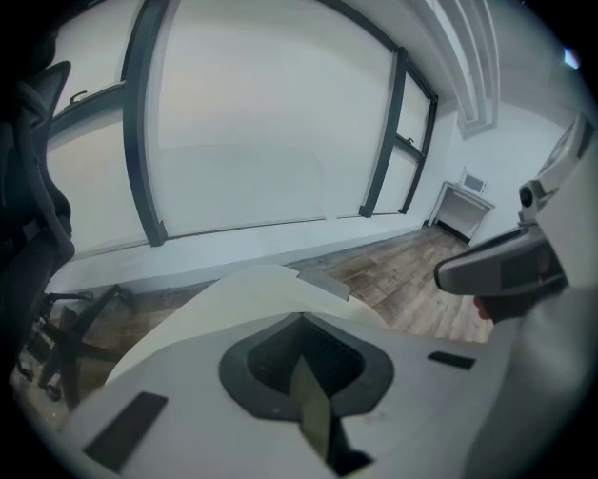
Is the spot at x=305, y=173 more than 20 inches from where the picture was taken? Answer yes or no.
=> Yes
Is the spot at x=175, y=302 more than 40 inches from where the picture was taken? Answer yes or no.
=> No
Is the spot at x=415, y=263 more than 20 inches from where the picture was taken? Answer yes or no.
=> Yes
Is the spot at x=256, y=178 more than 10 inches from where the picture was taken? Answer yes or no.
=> Yes
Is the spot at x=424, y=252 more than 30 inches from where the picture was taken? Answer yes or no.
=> Yes
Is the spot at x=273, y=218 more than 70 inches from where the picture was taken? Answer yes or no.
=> No
